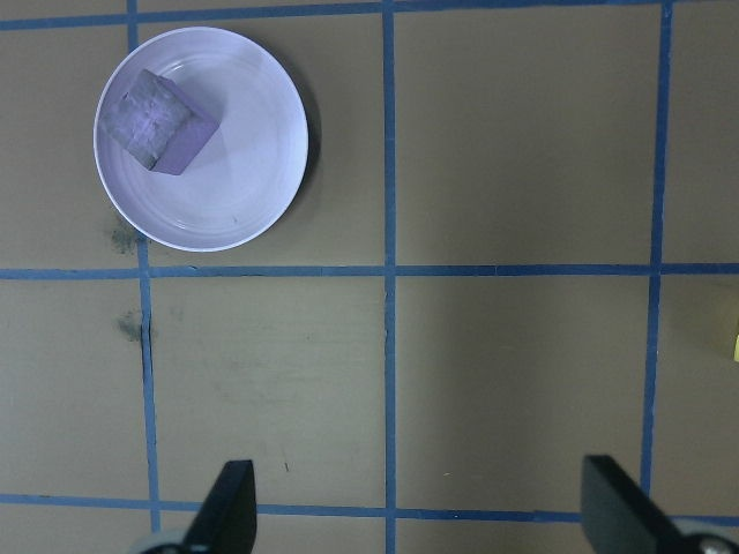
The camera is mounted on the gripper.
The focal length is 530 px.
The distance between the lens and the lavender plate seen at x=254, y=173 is 0.501 m.
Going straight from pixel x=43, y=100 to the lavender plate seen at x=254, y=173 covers 0.221 m.
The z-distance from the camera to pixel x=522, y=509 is 0.513 m.
